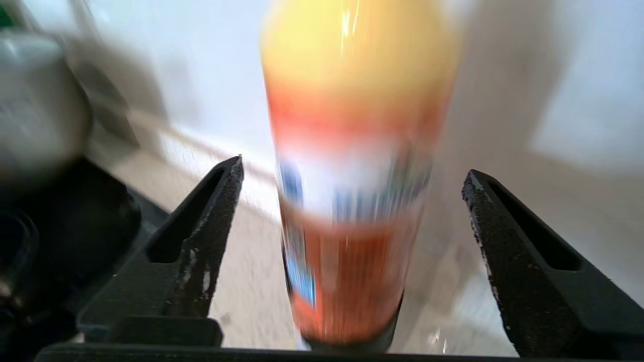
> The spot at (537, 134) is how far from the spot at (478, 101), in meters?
0.032 meters
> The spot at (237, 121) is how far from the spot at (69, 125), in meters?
0.196 meters
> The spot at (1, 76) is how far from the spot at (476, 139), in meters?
0.370 meters
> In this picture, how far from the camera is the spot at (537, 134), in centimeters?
15.6 centimeters
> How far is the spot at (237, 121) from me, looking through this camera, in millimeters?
290 millimeters
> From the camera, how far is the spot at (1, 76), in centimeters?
27.1 centimeters
